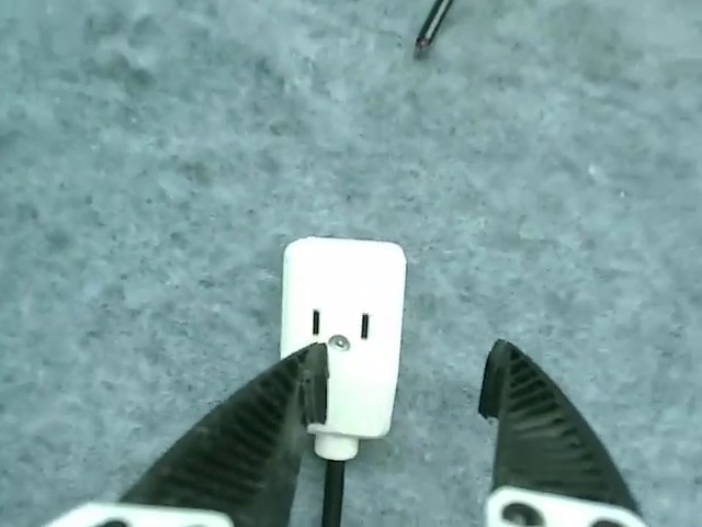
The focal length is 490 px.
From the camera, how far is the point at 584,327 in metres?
0.139

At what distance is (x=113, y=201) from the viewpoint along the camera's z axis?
0.441ft

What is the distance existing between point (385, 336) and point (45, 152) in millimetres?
103

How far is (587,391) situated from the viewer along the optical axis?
14.1 centimetres

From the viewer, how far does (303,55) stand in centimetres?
13.2

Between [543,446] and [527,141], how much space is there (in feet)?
0.265

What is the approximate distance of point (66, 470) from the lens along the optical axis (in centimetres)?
14.2

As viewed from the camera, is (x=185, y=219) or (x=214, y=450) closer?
(x=214, y=450)

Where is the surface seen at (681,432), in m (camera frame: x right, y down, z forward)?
(0.091, 0.048, 0.142)

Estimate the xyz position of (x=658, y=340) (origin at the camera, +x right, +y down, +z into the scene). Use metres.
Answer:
(0.083, 0.022, 0.140)

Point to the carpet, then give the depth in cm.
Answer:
(570, 165), 13.5 cm

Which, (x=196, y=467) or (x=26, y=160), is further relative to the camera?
(x=26, y=160)

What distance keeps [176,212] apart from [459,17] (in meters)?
0.092

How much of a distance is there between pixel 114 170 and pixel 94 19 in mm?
39

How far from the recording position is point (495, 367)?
0.374ft

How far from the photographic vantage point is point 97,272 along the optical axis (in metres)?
0.136

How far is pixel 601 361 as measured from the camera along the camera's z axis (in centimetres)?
14.0
